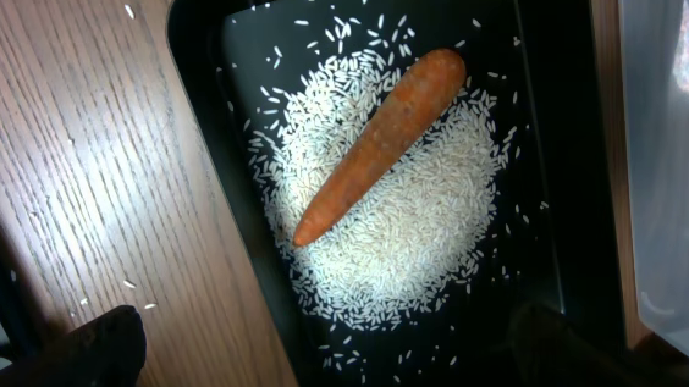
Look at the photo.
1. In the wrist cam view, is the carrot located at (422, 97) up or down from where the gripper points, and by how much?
Up by 25 mm
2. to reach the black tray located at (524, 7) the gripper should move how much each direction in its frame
Right by 108 mm, up by 65 mm, forward by 162 mm
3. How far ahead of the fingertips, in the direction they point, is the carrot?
123 mm
